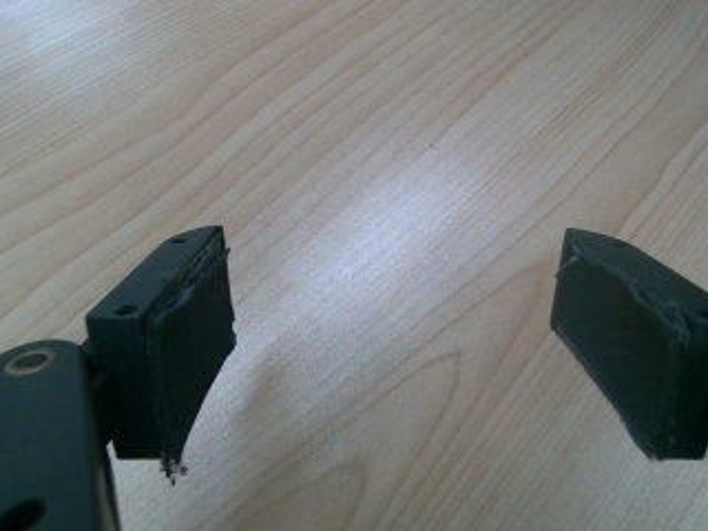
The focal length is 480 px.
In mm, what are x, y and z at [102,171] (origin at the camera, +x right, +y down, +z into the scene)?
(-82, -31, 158)

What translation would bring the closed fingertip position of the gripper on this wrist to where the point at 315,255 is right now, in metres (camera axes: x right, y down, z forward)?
(-0.019, 0.002, 0.040)

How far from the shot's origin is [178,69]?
177 mm

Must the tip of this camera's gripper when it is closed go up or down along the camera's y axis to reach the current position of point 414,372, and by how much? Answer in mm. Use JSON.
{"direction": "down", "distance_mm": 35}

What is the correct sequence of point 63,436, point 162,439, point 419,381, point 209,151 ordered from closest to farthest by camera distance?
point 63,436 < point 162,439 < point 419,381 < point 209,151

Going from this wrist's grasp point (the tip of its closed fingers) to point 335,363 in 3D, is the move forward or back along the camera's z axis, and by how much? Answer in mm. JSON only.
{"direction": "forward", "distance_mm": 27}

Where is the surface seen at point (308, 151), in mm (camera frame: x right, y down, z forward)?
(-15, -39, 164)

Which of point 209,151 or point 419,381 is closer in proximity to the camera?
point 419,381

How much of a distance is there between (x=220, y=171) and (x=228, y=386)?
71 mm

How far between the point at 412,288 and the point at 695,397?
0.081 meters

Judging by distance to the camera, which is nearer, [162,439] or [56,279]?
[162,439]

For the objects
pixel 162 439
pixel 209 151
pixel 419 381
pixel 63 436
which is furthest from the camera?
pixel 209 151

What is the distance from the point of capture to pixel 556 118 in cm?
17.4

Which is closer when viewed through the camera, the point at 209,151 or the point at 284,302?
the point at 284,302

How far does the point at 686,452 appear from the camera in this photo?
0.076 m

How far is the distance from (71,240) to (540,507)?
15.3cm

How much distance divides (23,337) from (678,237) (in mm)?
201

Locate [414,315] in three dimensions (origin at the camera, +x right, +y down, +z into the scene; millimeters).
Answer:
(18, 15, 141)

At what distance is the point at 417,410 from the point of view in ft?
0.425

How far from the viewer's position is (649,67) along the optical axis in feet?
0.610

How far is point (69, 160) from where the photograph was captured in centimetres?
15.9

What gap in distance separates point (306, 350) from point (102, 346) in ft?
0.224

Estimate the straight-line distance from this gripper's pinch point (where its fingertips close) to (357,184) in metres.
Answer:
0.056

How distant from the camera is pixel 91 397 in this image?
0.215ft

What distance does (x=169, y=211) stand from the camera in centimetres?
15.3

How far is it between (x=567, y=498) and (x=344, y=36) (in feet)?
0.569

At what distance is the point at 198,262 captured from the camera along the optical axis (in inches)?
3.62
